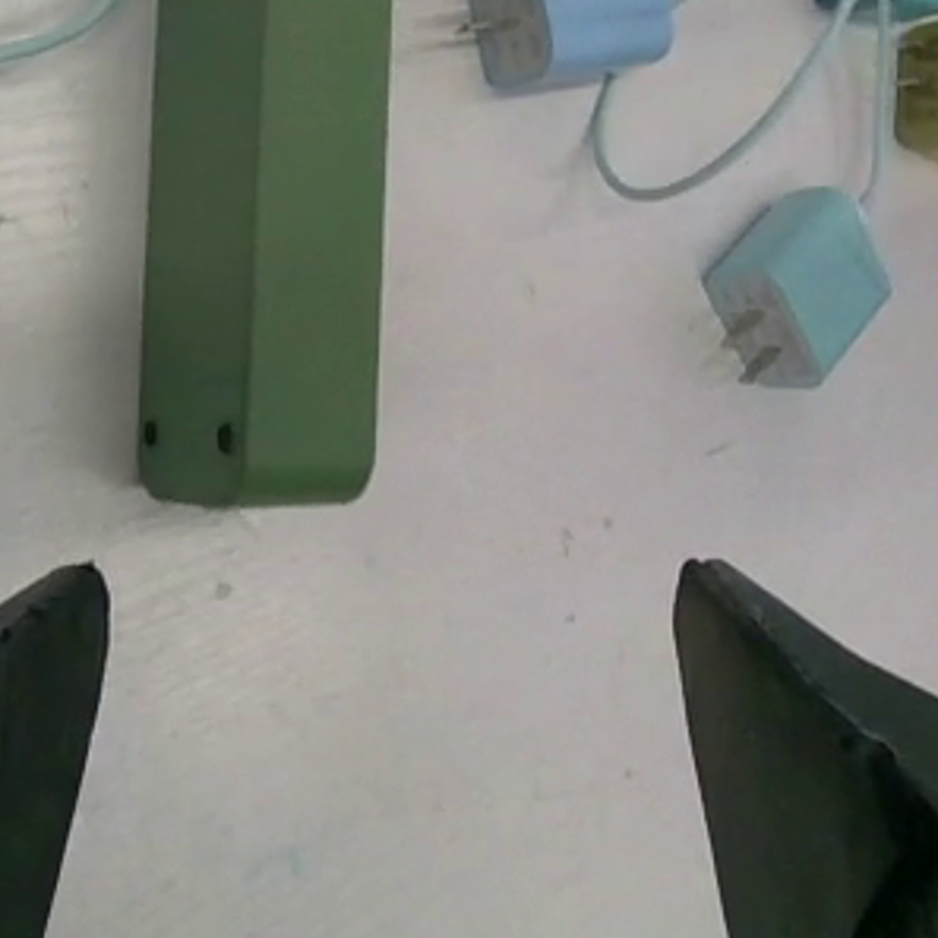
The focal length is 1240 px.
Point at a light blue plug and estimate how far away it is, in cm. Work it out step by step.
Location: (797, 292)
Opposite edges: (723, 323), (880, 257)
Size in pixels = √((880 − 723)² + (323 − 257)²) = 170 px
Actual size ≈ 5.0 cm
Distance = focal length × actual size ÷ size in pixels = 1240 × 5.0 ÷ 170 = 36.5 cm
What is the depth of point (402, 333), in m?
0.289
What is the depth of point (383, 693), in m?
0.284
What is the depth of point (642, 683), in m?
0.334
